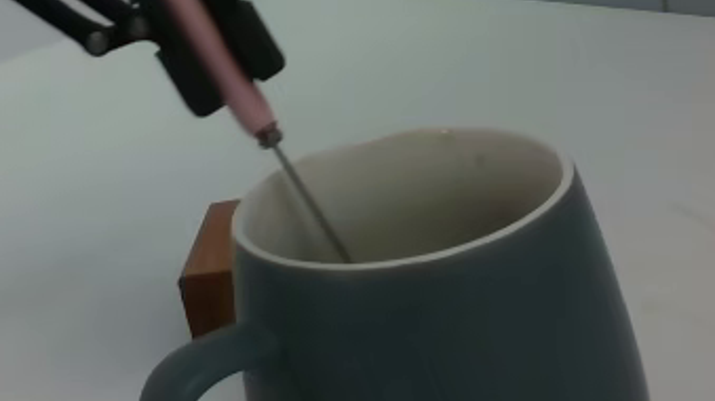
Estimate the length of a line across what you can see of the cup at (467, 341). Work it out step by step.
Actual size ≈ 9.6 cm
Edge pixels: (195, 341), (633, 341)
Apparent size = 633 - 195 = 438 px
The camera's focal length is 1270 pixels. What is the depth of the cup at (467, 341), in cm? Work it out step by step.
Depth = focal length · actual size / apparent size = 1270 · 9.6 / 438 = 27.8 cm
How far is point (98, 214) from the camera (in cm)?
57.2
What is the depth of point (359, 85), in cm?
67.5
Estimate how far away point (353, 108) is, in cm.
64.1
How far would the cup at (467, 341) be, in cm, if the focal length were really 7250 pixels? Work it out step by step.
Depth = focal length · actual size / apparent size = 7250 · 9.6 / 438 = 158.9 cm
